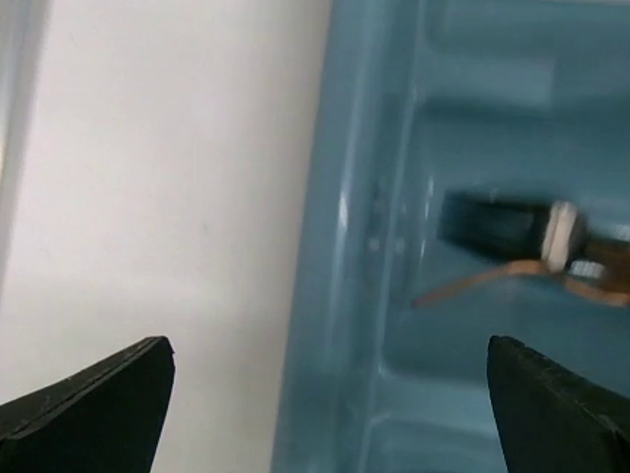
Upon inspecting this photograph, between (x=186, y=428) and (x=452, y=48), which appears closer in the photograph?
(x=452, y=48)

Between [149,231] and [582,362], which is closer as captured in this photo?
[582,362]

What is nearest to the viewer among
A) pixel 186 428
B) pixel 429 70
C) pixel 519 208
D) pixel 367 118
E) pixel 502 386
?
pixel 502 386

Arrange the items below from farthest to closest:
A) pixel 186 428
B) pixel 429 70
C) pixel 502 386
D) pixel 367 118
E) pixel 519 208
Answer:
pixel 186 428 → pixel 519 208 → pixel 429 70 → pixel 367 118 → pixel 502 386

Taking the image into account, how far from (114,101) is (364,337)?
18.6 cm

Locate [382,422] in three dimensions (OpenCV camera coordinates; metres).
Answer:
(0.025, 0.070, 0.210)

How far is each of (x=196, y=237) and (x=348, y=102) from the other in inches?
5.06

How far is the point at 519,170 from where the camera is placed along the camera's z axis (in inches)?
9.40

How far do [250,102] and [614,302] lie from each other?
187mm

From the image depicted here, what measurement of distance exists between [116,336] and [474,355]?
0.171 meters

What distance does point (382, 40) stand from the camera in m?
0.181

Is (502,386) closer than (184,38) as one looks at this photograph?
Yes

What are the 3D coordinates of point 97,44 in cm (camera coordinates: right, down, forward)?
(-10.9, -9.6, 30.1)

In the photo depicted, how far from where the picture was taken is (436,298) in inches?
9.66

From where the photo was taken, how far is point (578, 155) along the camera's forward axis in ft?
0.752

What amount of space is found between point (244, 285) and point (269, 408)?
59mm

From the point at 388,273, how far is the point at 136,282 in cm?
13.4

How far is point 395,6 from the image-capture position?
18.4cm

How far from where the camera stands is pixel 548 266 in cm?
23.3

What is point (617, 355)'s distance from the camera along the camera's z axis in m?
0.228

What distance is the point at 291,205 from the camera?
273mm

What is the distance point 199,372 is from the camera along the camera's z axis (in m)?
0.272

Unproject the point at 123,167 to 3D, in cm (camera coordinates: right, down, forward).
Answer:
(-9.4, -3.4, 29.1)
